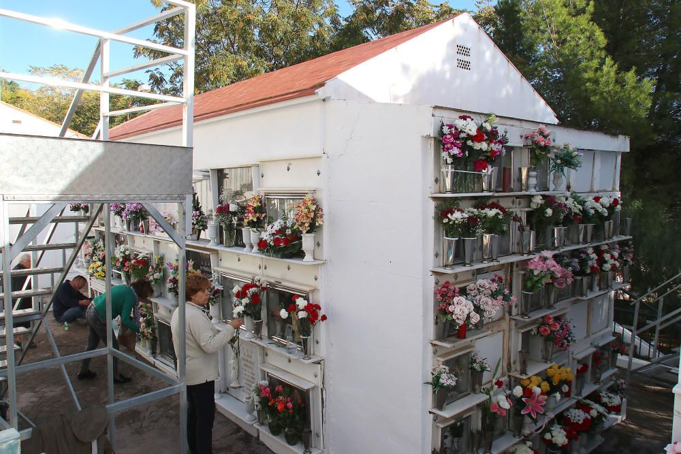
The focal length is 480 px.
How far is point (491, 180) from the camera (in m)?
4.648
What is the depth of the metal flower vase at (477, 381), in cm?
475.8
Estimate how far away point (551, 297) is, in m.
5.555
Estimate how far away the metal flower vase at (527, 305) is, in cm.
527.0
